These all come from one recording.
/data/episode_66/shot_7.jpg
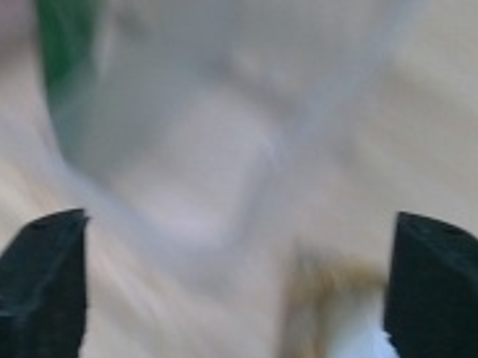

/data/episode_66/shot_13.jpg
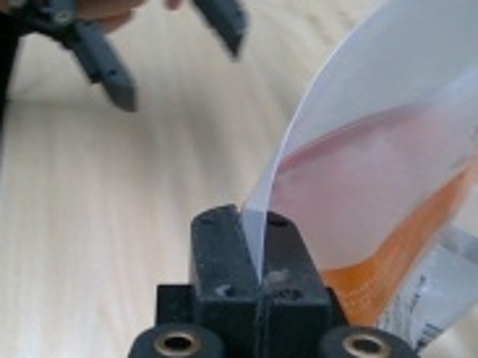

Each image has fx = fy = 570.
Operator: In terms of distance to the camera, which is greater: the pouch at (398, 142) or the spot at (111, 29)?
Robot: The spot at (111, 29).
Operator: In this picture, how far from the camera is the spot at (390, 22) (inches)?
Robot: About 4.6 inches.
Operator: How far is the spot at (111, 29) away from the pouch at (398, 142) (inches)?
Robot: About 9.6 inches.
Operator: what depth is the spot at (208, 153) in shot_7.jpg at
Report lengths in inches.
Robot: About 11.3 inches.
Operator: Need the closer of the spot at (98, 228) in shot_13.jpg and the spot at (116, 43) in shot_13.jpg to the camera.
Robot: The spot at (98, 228) in shot_13.jpg.
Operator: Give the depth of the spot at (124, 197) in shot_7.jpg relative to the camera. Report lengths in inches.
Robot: About 10.5 inches.
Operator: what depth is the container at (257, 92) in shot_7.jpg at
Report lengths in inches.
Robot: About 12.4 inches.
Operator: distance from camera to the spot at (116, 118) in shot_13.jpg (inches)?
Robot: About 16.6 inches.
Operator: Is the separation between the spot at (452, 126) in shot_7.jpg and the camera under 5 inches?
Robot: Nope.
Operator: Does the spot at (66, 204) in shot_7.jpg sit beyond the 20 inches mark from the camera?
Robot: Nope.
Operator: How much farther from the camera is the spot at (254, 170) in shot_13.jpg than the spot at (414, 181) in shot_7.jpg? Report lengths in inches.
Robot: 3.2 inches.
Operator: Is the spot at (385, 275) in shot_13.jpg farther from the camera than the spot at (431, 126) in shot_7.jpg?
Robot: Nope.
